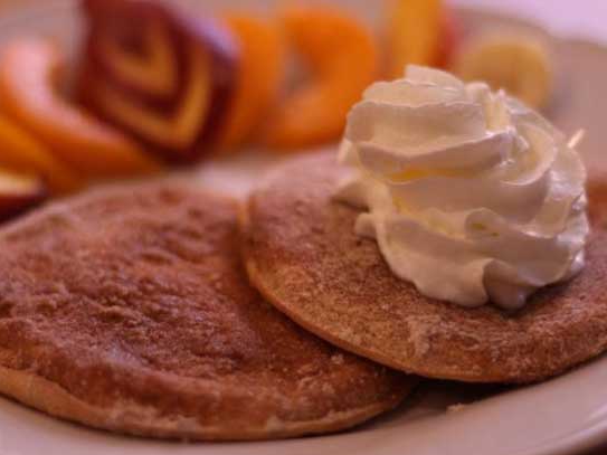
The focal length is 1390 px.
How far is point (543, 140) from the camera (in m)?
0.331
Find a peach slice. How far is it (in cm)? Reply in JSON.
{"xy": [59, 114], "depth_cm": 42.6}
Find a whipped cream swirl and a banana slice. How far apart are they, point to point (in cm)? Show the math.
Whipped cream swirl: at (465, 189), depth ≈ 31.8 cm
Banana slice: at (509, 66), depth ≈ 42.8 cm
Difference across the image ≈ 5.2 cm
Depth difference = 42.8 − 31.8 = 11.0 cm
Straight-line distance = √(difference across the image² + depth difference²) = √(5.2² + 11.0²) = 12.2 cm
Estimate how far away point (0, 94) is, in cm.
42.9
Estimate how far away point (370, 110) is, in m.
0.329
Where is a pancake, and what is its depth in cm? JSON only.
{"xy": [145, 324], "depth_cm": 31.6}
